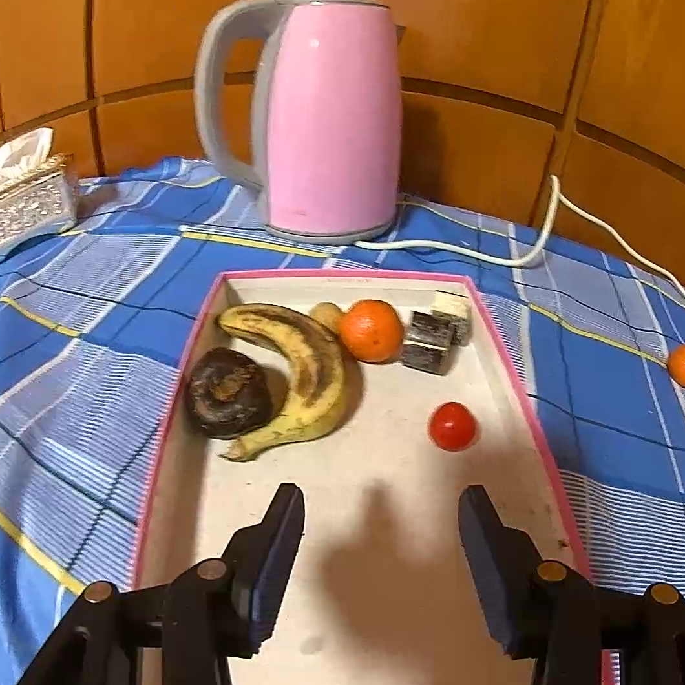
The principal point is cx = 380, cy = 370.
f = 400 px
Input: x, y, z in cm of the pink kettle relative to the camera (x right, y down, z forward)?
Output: (-4.8, -18.5, 30.3)
